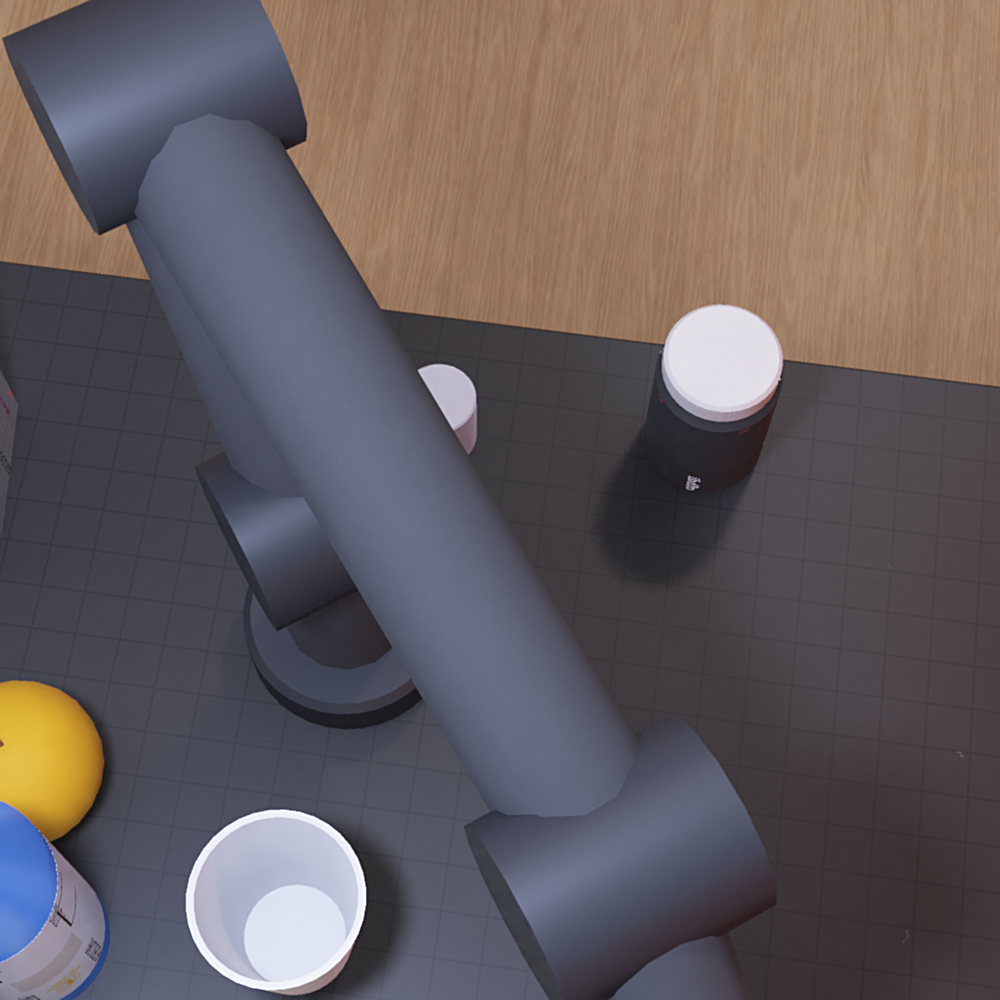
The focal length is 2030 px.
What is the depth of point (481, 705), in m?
0.690
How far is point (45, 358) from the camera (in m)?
1.063
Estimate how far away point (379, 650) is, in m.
0.957
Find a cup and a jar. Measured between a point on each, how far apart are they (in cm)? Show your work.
Cup: at (277, 902), depth ~ 95.5 cm
Jar: at (713, 397), depth ~ 94.6 cm
Difference in the image plane ~ 31.3 cm
Depth difference = 95.5 - 94.6 = 0.9 cm
Straight-line distance = sqrt(difference in the image plane**2 + depth difference**2) = sqrt(31.3**2 + 0.9**2) = 31.3 cm
